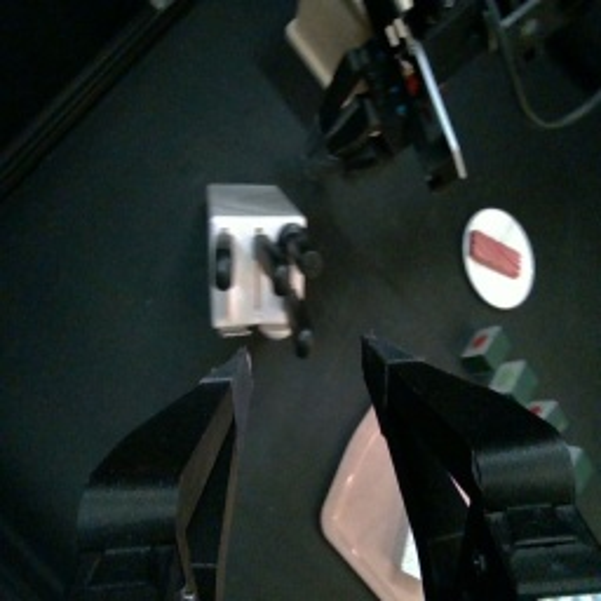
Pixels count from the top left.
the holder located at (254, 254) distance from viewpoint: 26.8 centimeters
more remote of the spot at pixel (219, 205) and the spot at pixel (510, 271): the spot at pixel (510, 271)
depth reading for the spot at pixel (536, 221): 46.1 centimeters
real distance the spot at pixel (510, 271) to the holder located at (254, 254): 33.0 centimeters
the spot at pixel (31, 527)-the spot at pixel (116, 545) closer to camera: the spot at pixel (116, 545)
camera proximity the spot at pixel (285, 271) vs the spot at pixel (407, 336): the spot at pixel (285, 271)
